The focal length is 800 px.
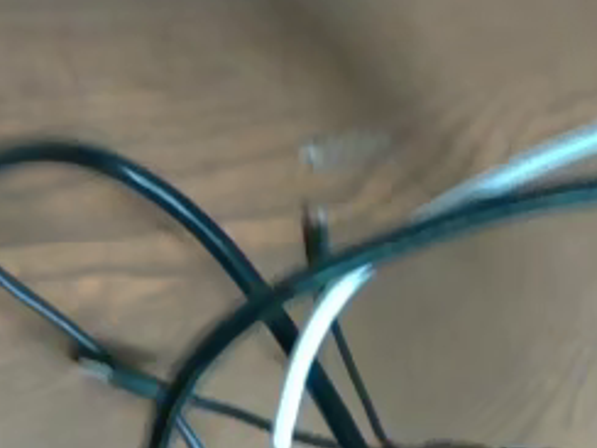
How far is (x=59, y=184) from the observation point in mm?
319

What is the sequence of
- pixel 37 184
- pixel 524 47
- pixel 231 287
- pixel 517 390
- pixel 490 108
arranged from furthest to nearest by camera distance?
pixel 524 47 → pixel 490 108 → pixel 517 390 → pixel 231 287 → pixel 37 184

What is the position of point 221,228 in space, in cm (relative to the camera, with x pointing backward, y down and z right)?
(-37.7, 0.2, -3.7)

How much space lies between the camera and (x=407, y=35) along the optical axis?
534 mm

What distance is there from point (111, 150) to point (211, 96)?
71 mm

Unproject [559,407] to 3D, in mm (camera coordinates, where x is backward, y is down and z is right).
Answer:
(-573, 128, 181)

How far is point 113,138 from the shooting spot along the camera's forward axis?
13.51 inches

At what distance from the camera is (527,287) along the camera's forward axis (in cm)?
57.7

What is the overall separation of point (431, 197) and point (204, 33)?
0.633 ft

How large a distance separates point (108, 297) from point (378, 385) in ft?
0.572

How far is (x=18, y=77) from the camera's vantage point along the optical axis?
31.5 centimetres

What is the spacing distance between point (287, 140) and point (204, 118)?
5.7 cm

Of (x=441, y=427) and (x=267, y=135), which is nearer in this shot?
(x=267, y=135)

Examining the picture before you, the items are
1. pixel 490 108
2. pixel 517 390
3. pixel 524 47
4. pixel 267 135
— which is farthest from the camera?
pixel 524 47

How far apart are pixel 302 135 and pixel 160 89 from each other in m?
0.095

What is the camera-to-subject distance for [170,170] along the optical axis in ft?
1.191

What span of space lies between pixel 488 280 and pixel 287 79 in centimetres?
20.5

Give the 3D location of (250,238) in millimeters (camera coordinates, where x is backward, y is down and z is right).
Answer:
(-390, 7, -24)

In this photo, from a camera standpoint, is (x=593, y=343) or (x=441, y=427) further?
(x=593, y=343)

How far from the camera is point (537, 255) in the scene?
597 mm

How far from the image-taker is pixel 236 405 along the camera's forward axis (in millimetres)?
362

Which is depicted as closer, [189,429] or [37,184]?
[37,184]

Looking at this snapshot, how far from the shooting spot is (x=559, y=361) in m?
0.587
